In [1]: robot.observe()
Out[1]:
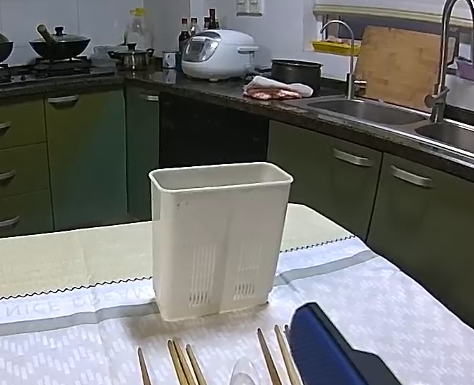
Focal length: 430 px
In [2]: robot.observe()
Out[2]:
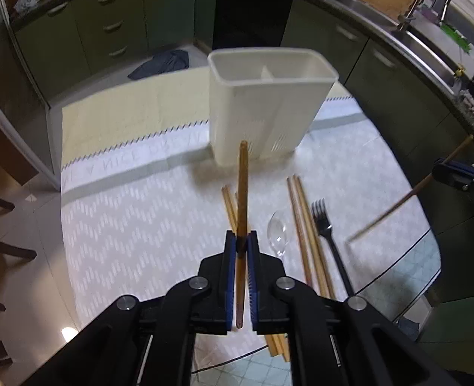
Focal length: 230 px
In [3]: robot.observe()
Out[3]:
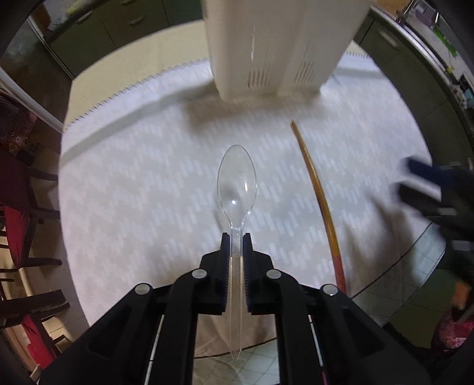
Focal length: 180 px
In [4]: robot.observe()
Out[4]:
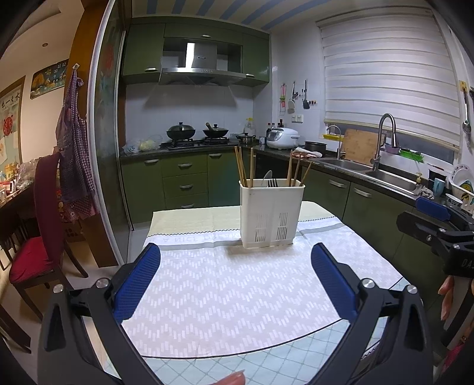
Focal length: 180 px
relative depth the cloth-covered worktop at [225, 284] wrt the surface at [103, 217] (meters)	-0.56
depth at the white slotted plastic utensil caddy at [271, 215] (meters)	0.40
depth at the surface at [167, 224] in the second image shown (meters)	0.30
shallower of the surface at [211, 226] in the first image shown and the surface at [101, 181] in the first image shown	surface at [211, 226] in the first image shown
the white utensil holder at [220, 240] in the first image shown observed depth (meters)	0.47
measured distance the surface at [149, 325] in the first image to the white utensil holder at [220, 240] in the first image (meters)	0.12
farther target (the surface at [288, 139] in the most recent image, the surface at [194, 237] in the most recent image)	surface at [288, 139] in the most recent image
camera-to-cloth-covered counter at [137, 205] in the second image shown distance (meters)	0.30
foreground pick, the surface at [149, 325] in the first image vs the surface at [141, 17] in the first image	surface at [149, 325] in the first image
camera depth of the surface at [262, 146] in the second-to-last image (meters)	0.17
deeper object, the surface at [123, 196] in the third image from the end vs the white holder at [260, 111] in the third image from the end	surface at [123, 196] in the third image from the end
